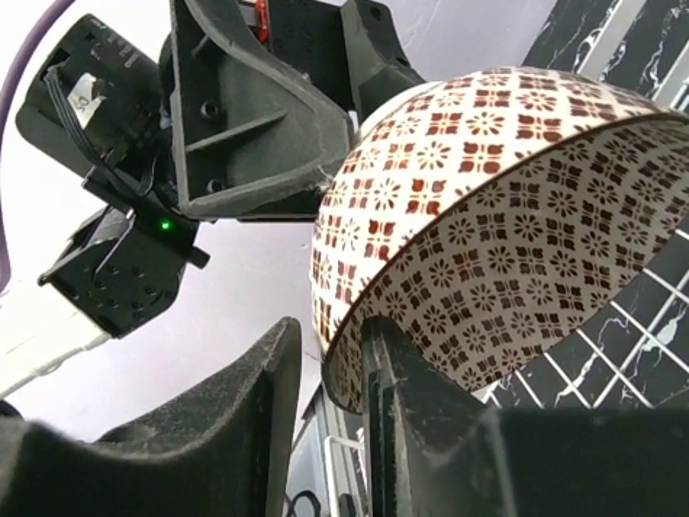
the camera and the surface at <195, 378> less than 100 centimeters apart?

Yes.

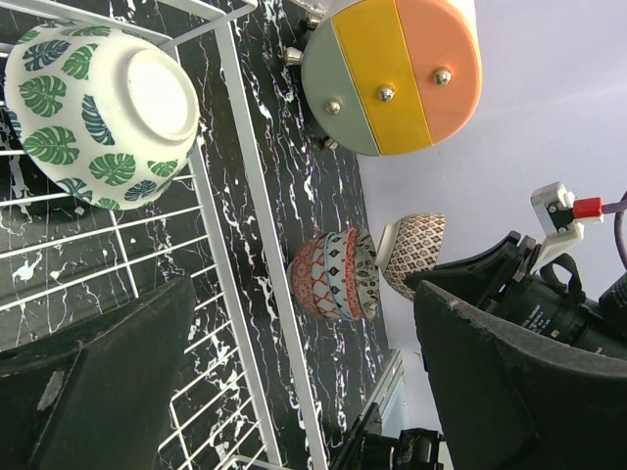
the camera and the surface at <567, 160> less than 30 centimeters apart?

No.

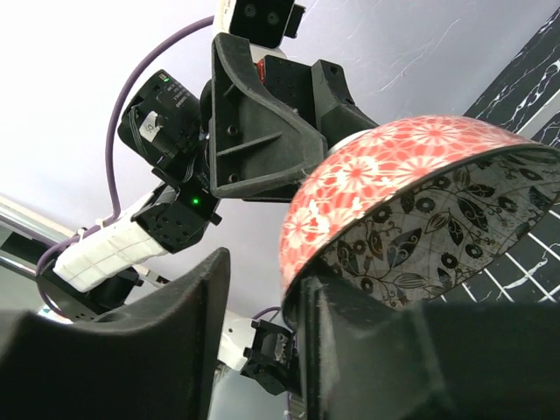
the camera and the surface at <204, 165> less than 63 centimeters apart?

Yes.

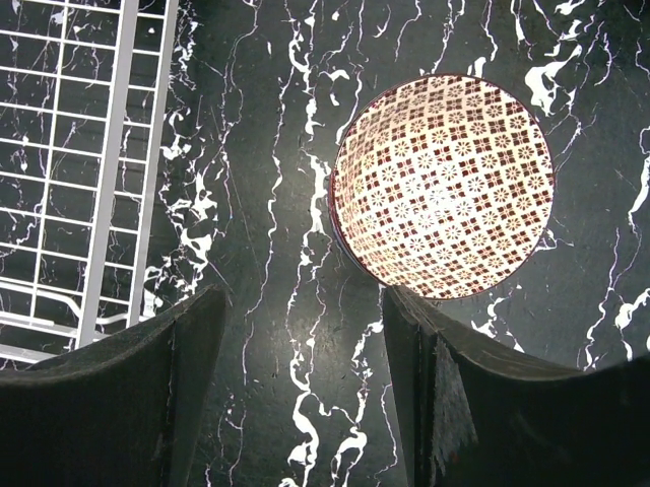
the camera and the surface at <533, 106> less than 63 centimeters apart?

Yes.

